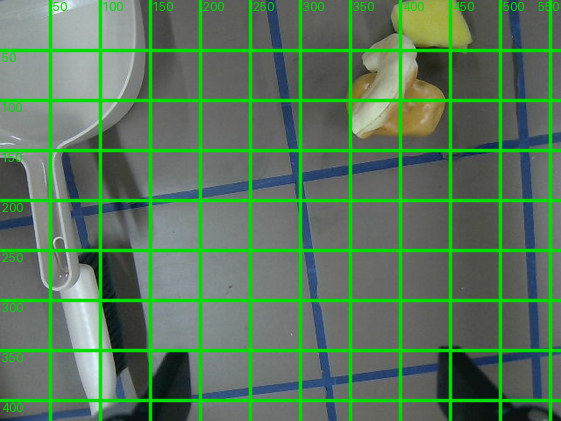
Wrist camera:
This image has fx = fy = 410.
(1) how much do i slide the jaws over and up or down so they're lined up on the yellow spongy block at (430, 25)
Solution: 12.3 cm right and 20.7 cm up.
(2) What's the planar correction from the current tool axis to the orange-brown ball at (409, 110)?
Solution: 10.0 cm right and 12.7 cm up.
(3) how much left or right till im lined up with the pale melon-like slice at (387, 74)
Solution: 7.3 cm right.
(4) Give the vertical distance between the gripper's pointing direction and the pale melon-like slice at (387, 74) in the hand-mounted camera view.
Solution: 15.2 cm up.
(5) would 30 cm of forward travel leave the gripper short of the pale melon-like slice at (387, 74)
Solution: No.
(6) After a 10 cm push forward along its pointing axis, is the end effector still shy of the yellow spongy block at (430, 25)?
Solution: Yes.
